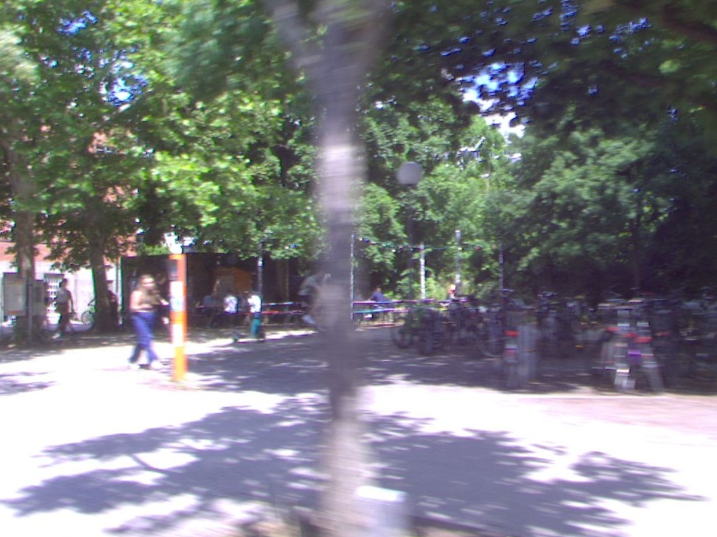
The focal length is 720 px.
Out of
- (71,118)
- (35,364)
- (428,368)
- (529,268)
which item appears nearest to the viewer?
(428,368)

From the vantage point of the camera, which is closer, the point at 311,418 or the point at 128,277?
the point at 311,418

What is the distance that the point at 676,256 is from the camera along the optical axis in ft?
90.6

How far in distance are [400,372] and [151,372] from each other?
3.98 meters

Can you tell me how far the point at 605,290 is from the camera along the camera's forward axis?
1011 inches

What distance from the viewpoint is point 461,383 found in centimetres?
995

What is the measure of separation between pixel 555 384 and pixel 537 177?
16.1 m

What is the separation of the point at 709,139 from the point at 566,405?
14875mm

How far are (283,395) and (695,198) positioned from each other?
56.5ft

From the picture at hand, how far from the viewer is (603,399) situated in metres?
8.09

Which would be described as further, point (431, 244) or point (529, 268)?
point (431, 244)

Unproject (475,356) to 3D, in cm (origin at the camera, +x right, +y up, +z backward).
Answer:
(224, -162, -1367)

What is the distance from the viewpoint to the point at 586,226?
21.9 m

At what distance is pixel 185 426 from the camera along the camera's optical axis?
25.2 ft

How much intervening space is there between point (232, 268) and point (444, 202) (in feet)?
31.6

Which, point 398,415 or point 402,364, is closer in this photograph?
point 398,415

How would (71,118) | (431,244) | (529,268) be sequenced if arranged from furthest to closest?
(431,244), (529,268), (71,118)

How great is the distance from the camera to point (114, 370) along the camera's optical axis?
1270 cm

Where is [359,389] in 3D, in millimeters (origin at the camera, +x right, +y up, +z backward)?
(13, -527, -3289)

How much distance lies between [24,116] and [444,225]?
682 inches

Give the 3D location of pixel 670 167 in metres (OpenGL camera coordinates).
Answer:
(9.47, 2.97, -20.98)

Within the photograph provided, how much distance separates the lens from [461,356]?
541 inches

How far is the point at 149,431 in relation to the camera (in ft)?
24.7
